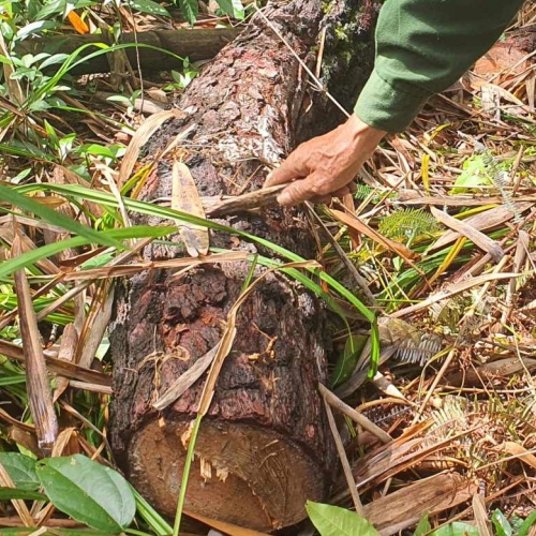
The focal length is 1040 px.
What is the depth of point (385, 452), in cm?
123.9
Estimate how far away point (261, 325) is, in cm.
116.6
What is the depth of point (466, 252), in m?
1.497
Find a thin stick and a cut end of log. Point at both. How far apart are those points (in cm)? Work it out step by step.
Thin stick: at (344, 462), depth: about 119.6 cm
Cut end of log: at (227, 473), depth: about 111.4 cm
Offset across the image: about 14.0 cm
Depth offset = 119.6 - 111.4 = 8.2 cm
Distance = sqrt(offset across the image^2 + depth offset^2) = sqrt(14.0^2 + 8.2^2) = 16.2 cm
